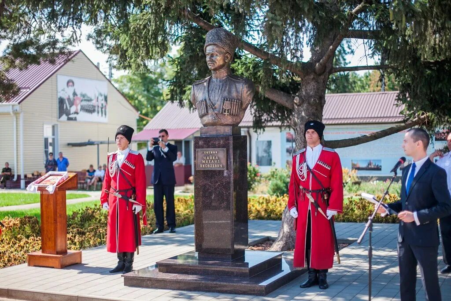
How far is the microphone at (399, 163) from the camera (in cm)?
502.0
